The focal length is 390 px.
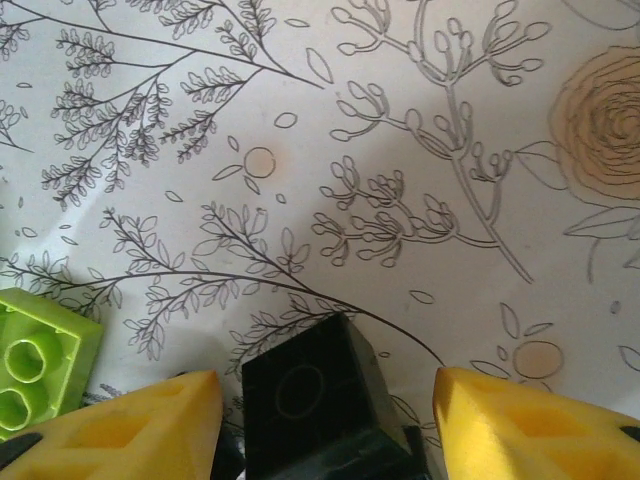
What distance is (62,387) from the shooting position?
10.9cm

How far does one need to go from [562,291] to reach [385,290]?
0.047 m

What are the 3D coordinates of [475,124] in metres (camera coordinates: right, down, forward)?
(0.040, -0.030, 0.103)

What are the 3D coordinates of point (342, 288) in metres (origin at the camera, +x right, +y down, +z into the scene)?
(0.006, 0.014, 0.111)

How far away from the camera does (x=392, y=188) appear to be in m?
0.107

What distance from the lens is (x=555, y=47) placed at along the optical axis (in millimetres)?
99

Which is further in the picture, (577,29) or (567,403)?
(577,29)

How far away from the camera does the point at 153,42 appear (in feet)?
0.366

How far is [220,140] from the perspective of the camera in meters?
0.112

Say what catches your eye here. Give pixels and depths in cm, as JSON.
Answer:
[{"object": "black lego", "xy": [314, 400], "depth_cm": 9.4}]

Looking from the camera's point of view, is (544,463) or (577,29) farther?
(577,29)

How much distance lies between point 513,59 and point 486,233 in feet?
0.149

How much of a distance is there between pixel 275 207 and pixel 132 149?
0.047 metres

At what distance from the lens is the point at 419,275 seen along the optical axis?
0.353 feet

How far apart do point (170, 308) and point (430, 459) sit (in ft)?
0.289

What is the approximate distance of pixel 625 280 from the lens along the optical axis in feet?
0.332

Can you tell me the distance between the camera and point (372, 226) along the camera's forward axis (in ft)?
0.355

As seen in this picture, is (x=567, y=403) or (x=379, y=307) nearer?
(x=567, y=403)
